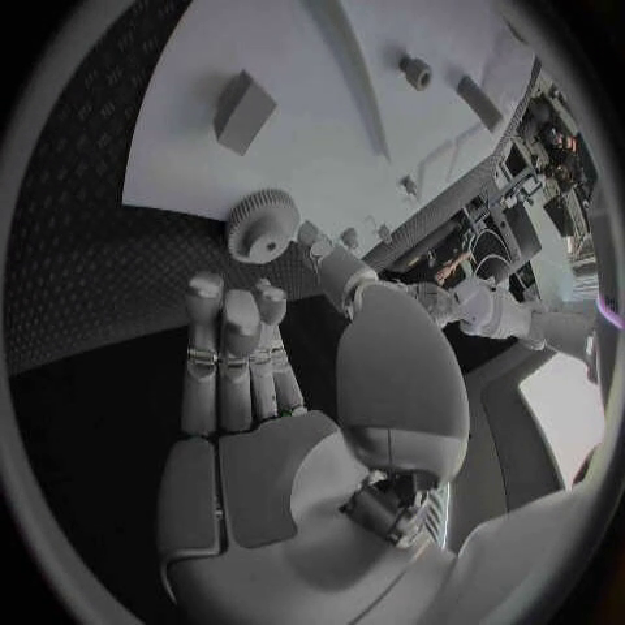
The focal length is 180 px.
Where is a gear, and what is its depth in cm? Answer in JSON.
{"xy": [262, 223], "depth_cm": 11.5}
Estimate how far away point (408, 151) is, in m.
0.131
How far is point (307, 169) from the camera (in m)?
0.112
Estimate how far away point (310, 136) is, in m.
0.088
